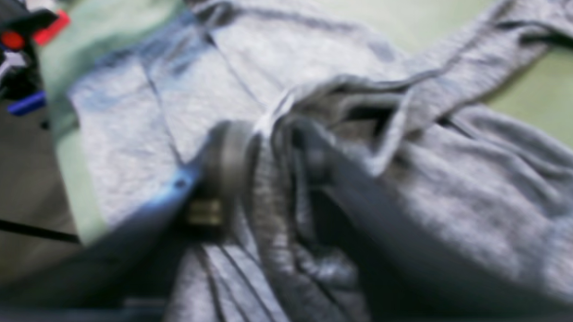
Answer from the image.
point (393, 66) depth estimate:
0.200 meters.
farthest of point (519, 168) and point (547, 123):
Point (547, 123).
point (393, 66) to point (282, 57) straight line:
0.076 meters.
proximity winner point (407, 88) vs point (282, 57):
Point (407, 88).
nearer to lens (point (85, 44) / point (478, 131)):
Point (478, 131).
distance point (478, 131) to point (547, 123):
0.043 meters.
